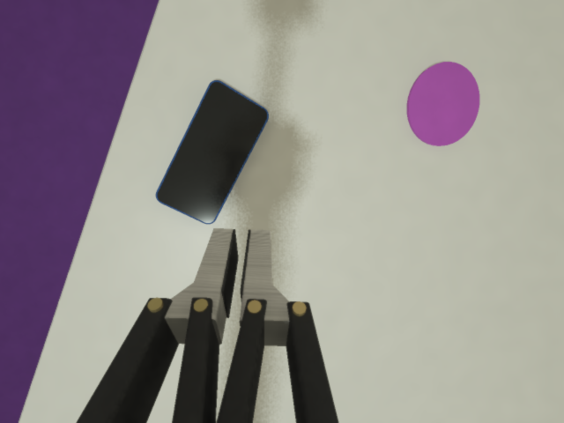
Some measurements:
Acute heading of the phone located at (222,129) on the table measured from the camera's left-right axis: 61°
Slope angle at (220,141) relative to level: 0°
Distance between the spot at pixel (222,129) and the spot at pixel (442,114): 264 mm
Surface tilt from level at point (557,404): 0°
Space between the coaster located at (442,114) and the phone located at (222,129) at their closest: 167 mm
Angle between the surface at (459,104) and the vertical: 90°
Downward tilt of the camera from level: 75°
